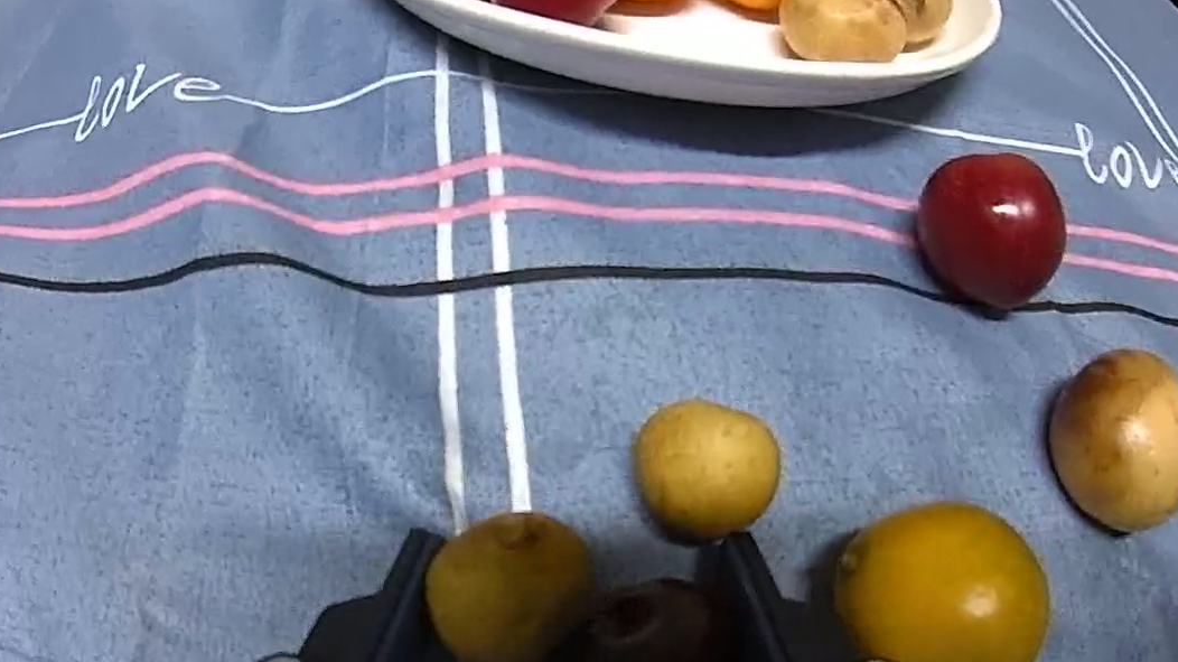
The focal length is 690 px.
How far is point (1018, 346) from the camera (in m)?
0.158
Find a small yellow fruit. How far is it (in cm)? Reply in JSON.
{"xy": [507, 588], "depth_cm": 10.0}
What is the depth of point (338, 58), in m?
0.193
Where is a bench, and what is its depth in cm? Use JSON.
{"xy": [17, 388], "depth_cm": 13.1}
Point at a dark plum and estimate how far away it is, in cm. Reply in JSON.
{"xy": [644, 661], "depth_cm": 9.5}
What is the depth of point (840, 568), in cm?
11.3
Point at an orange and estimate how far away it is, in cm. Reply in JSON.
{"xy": [941, 615], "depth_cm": 9.5}
